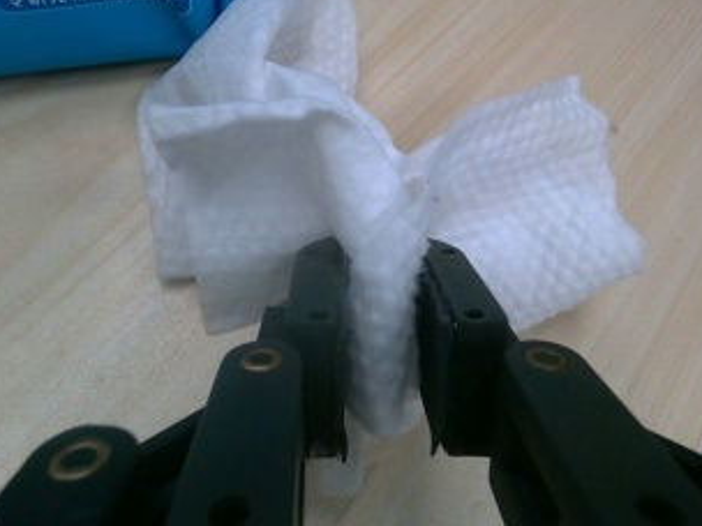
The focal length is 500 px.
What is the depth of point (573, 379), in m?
0.062
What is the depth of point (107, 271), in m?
0.110
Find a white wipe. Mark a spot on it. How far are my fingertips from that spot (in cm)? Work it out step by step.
Where the fingertips would meet: at (370, 282), depth ≈ 11.4 cm
White wipe: at (278, 171), depth ≈ 9.2 cm
Ahead = object depth - fingertip depth = 9.2 - 11.4 = -2.2 cm
Right of the fingertips ≈ -1.9 cm
Down from the fingertips ≈ -2.2 cm
Straight-line distance = √(ahead² + right² + down²) = √((-2.2)² + (-1.9)² + (-2.2)²) = 3.6 cm
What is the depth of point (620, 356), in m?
0.130
